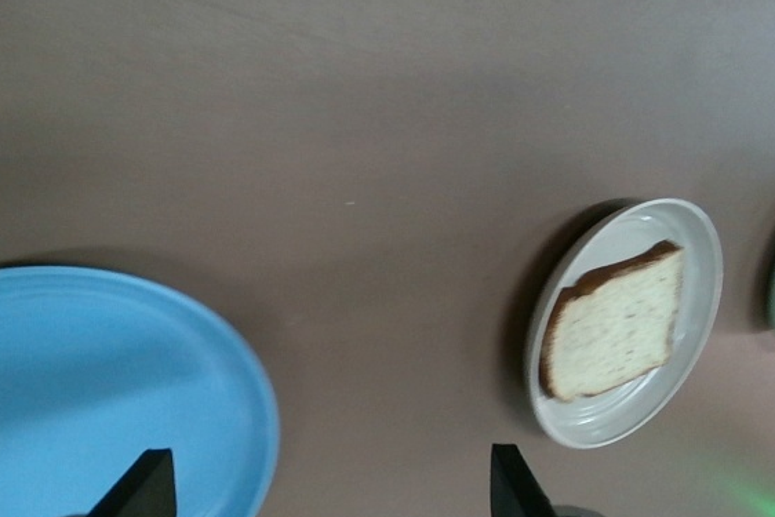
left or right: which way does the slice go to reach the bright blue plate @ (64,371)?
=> left
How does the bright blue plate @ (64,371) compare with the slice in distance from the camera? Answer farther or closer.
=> closer
